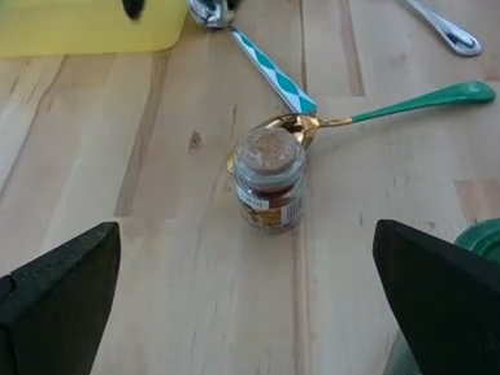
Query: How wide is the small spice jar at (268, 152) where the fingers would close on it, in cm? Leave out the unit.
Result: 3.7
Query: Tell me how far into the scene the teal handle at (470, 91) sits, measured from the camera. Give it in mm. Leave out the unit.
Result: 294
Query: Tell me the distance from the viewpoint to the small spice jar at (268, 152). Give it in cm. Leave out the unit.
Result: 22.2
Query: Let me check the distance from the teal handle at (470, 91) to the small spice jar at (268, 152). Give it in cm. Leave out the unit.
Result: 17.5
